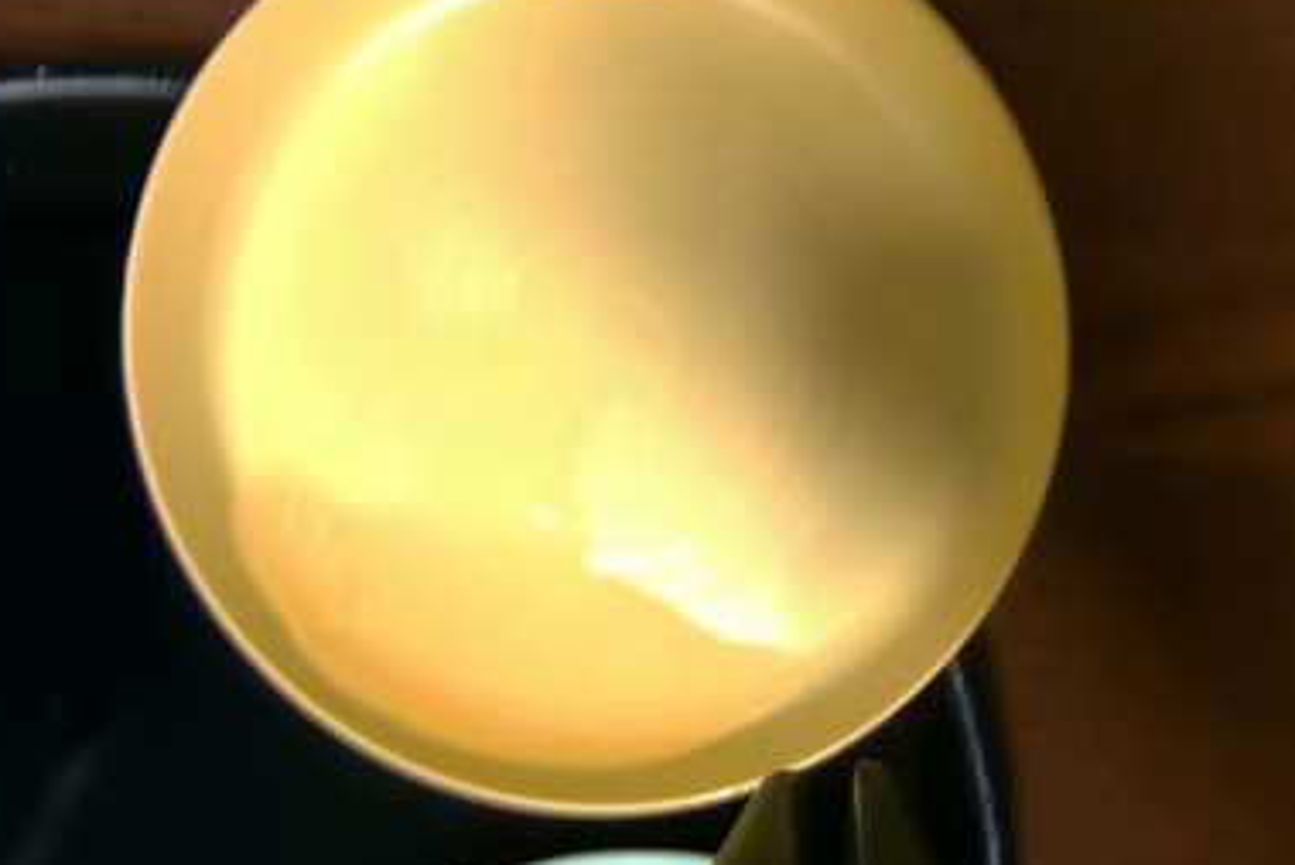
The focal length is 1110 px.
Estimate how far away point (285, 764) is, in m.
0.24
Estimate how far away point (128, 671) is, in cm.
23.2
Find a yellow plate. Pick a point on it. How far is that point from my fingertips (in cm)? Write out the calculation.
Where the fingertips would meet: pixel (814, 864), depth ≈ 9.5 cm
Yellow plate: pixel (596, 326), depth ≈ 24.4 cm
Forward = object depth − fingertip depth = 24.4 − 9.5 = 14.9 cm
Right of the fingertips ≈ -4.8 cm
Down from the fingertips ≈ -6.3 cm
Distance = √(forward² + right² + down²) = √(14.9² + (-4.8)² + (-6.3)²) = 16.9 cm
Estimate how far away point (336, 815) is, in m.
0.24
